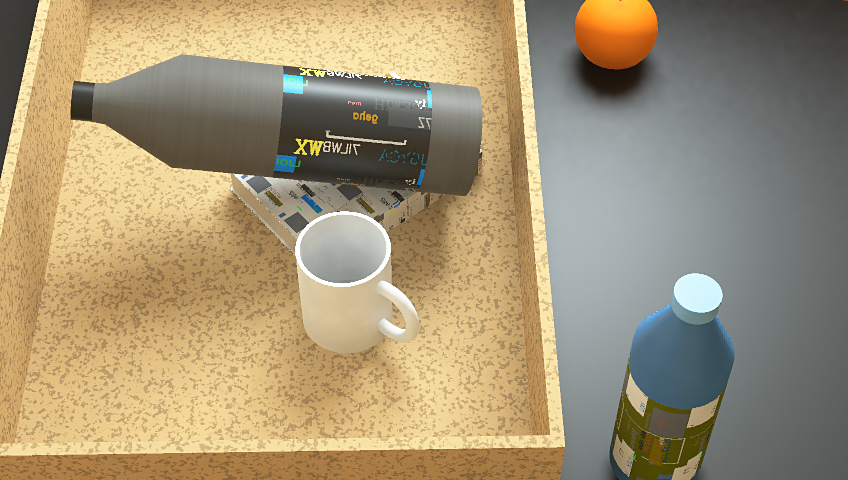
What is the distance between the camera and the mug at <353, 304>? Answer in a sentence.

The depth is 1.048 m.

I want to know how far the surface at <124, 148> is from the bottle at <673, 386>. Tell me briefly.

Estimated: 0.553 m.

Tell me: the surface at <96, 140> or the bottle at <673, 386>, which is nearer the camera? Answer in a sentence.

The bottle at <673, 386> is closest.

From where this photo was taken, how far away is the surface at <766, 426>? Answer in a sentence.

The surface at <766, 426> sits about 1.062 m away.

Can you tell how far the surface at <177, 146> is from the camera? Answer in a sentence.

It's about 1.066 m away.

Any idea how far the mug at <353, 304> is from the surface at <177, 146>? Tell me briefly.

About 0.179 m.

